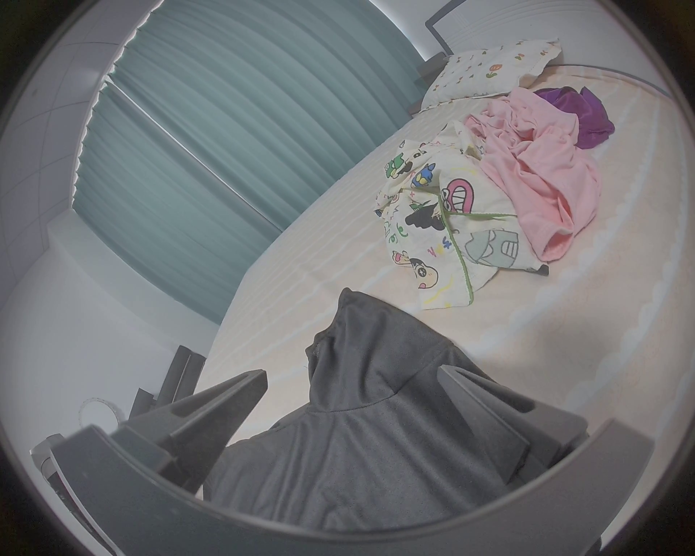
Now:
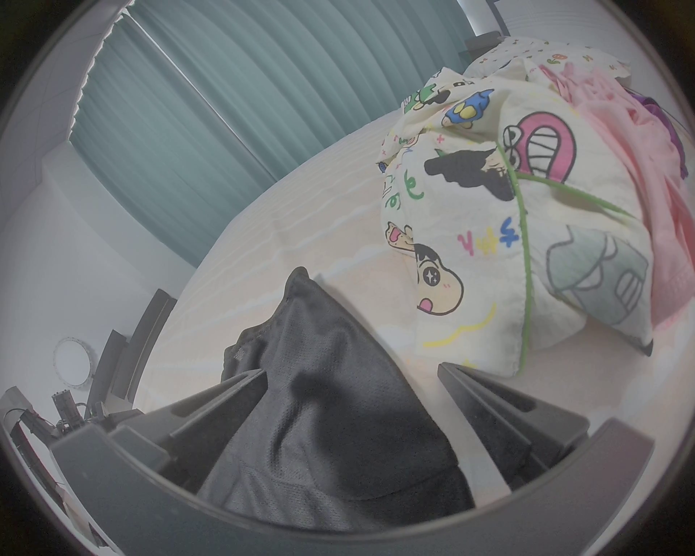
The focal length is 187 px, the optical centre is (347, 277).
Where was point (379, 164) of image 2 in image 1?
[376, 211]
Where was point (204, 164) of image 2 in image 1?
[212, 224]
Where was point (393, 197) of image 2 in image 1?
[392, 236]
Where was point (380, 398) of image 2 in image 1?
[411, 332]
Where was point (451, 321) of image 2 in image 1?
[434, 289]
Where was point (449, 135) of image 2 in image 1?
[416, 191]
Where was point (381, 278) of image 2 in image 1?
[396, 282]
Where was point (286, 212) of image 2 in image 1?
[310, 256]
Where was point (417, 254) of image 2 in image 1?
[412, 263]
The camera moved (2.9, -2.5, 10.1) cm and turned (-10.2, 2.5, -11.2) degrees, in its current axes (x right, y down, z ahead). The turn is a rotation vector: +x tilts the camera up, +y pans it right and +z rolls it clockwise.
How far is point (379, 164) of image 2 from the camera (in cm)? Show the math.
Match in image 1: (376, 211)
Lens distortion: too large to triangulate
Depth ≈ 23.5 cm
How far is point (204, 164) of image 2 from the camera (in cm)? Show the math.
Match in image 1: (212, 224)
Lens distortion: too large to triangulate
Depth ≈ 115.8 cm
